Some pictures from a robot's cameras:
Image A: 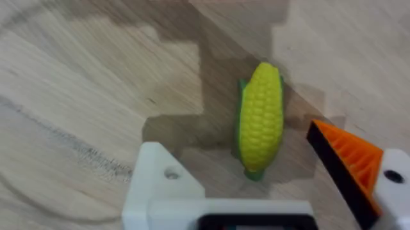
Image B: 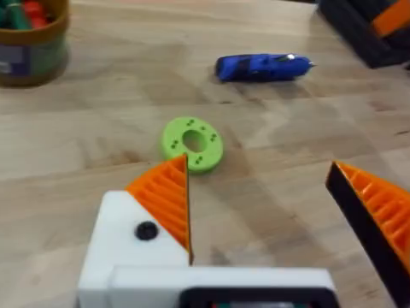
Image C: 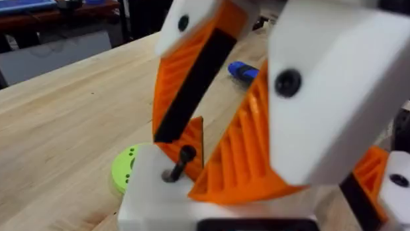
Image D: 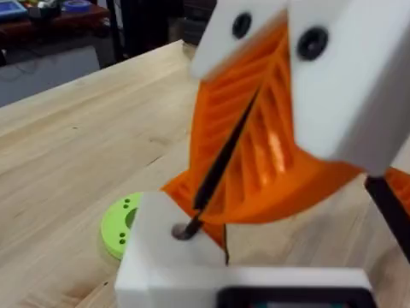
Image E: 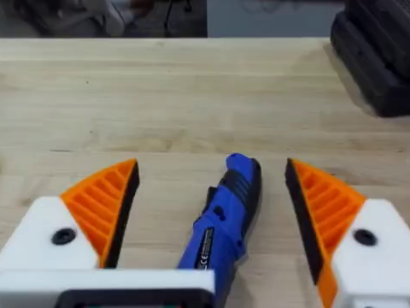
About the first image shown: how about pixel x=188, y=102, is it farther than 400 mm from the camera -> no
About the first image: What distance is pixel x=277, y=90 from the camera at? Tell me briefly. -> Maybe 172 mm.
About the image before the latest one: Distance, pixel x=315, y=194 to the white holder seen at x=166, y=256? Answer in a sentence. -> I get 57 mm.
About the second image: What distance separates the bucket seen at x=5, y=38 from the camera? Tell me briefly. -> Somewhere near 323 mm.
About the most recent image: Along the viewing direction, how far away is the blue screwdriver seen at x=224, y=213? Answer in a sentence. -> It's about 316 mm away.
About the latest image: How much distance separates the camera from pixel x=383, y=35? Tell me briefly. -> Depth: 442 mm.
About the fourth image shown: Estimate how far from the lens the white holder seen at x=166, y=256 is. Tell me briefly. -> About 108 mm.
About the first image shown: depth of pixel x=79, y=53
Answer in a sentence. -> The camera is 172 mm from pixel x=79, y=53.
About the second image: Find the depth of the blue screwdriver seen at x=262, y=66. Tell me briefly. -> 562 mm, roughly.
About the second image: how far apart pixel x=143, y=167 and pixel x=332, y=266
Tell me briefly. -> 291 mm
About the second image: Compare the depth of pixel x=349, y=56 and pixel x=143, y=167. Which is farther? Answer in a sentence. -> Pixel x=349, y=56, it's more distant.
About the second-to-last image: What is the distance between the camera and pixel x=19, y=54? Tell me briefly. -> Estimated at 1401 mm.
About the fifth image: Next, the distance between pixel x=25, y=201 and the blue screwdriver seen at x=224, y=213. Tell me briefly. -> Approximately 247 mm.
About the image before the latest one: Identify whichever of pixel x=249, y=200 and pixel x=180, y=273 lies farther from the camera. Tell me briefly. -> Farther: pixel x=249, y=200
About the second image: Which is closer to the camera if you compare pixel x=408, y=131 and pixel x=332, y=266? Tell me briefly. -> Going with pixel x=332, y=266.
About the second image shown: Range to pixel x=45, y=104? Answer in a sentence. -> Pixel x=45, y=104 sits about 398 mm away.
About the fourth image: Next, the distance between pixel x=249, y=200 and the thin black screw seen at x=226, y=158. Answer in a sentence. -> It comes to 28 mm.
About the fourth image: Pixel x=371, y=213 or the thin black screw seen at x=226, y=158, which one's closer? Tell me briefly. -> the thin black screw seen at x=226, y=158
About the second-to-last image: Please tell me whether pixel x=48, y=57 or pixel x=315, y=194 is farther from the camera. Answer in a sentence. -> Pixel x=48, y=57 is the farther one.
